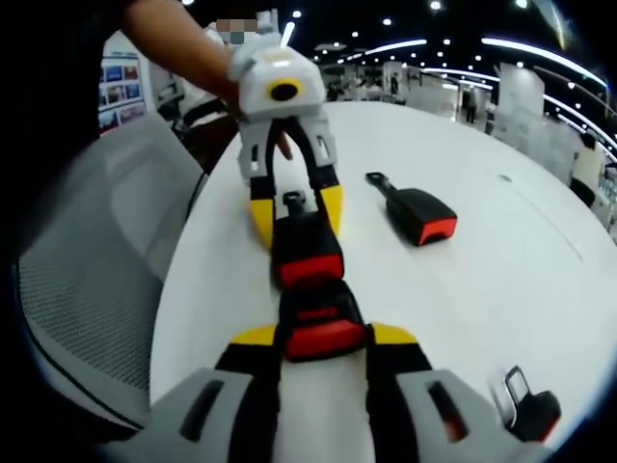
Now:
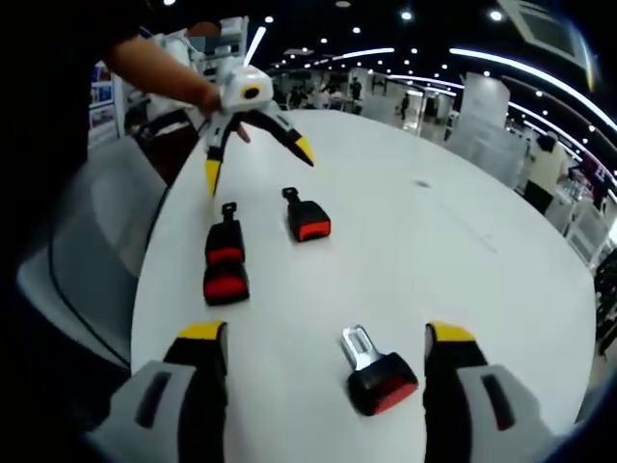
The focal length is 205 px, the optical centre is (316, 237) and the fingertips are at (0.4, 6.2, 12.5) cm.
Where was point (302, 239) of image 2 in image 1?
[422, 242]
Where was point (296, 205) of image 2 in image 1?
[398, 195]
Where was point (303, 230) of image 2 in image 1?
[427, 229]
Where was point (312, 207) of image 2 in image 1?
[422, 198]
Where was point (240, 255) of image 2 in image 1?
[339, 263]
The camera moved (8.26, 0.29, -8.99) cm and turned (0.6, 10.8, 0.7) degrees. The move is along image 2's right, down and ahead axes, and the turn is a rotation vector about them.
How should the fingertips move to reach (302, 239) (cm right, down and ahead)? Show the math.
In image 1: (422, 242)
Lens distortion: too large to triangulate
Estimated depth ≈ 27.5 cm
Right of the camera = (x - centre x) · depth / focal length = (302 - 316) · 27.5 / 205 = -1.9 cm
Down from the camera = (y - centre y) · depth / focal length = (239 - 237) · 27.5 / 205 = 0.3 cm
From the fingertips = (right, down, depth) - fingertips = (-1.9, 0.3, 27.5) - (0.4, 6.2, 12.5) = (-2.3, -5.9, 15.0) cm
Between the fingers? no
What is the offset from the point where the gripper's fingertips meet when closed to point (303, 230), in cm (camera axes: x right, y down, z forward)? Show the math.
In image 1: (427, 229)
Lens distortion: too large to triangulate
Estimated depth ≈ 26.6 cm
Right of the camera = (x - centre x) · depth / focal length = (303 - 316) · 26.6 / 205 = -1.7 cm
Down from the camera = (y - centre y) · depth / focal length = (230 - 237) · 26.6 / 205 = -0.9 cm
From the fingertips = (right, down, depth) - fingertips = (-1.7, -0.9, 26.6) - (0.4, 6.2, 12.5) = (-2.1, -7.1, 14.1) cm
Between the fingers? no
